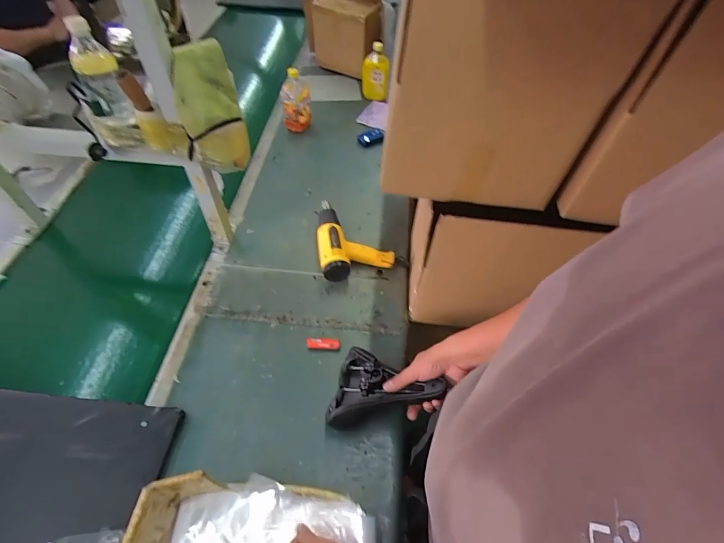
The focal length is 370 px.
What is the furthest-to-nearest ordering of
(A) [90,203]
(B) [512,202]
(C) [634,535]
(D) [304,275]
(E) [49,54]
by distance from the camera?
(E) [49,54], (A) [90,203], (D) [304,275], (B) [512,202], (C) [634,535]

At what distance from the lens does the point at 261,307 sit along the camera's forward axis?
89.6 centimetres

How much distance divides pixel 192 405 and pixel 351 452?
34.0cm

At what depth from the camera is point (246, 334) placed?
2.825ft

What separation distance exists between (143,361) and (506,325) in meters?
1.191

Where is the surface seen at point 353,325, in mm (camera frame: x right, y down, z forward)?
(-20, 129, 888)

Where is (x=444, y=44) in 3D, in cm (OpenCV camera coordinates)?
(10.3, -28.5, 46.5)

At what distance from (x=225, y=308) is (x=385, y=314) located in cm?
38.3

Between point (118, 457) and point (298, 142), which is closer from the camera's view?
point (118, 457)

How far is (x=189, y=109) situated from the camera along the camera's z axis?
693mm

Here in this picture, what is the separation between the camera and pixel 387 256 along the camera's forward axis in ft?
3.222

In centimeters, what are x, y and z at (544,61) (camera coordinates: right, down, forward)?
(24.6, -28.3, 49.9)

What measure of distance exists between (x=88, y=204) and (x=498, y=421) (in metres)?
1.337

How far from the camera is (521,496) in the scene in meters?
0.252

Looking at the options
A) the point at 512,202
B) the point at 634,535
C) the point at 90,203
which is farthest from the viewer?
the point at 90,203

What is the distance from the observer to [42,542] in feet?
1.903

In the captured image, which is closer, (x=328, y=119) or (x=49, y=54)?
(x=328, y=119)

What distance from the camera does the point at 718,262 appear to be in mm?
185

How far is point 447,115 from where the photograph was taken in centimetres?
56.7

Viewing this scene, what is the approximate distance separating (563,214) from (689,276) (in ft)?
1.659

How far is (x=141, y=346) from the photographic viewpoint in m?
1.245

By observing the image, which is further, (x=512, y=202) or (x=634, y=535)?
(x=512, y=202)

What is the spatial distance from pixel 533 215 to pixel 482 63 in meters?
0.289
